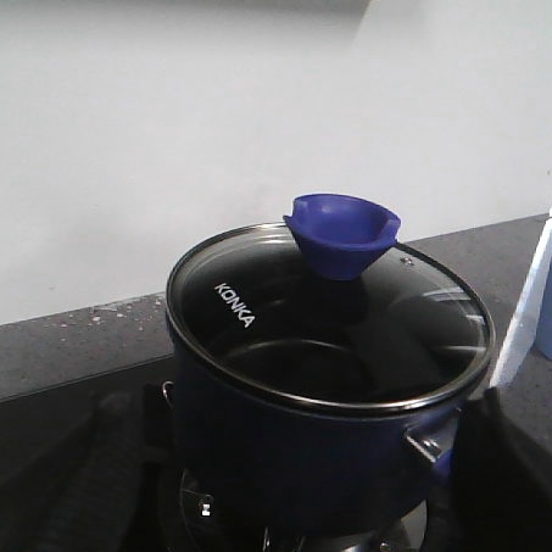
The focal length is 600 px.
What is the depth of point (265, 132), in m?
0.548
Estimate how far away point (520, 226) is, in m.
0.818
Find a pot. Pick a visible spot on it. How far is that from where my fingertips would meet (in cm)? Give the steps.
Where the fingertips would meet: pixel (301, 438), depth ≈ 11.6 cm
Pot: pixel (319, 386), depth ≈ 24.7 cm
Ahead = object depth − fingertip depth = 24.7 − 11.6 = 13.1 cm
Right of the fingertips ≈ 0.7 cm
Down from the fingertips ≈ 1.6 cm
Distance = √(ahead² + right² + down²) = √(13.1² + 0.7² + 1.6²) = 13.2 cm
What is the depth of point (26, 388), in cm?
43.8
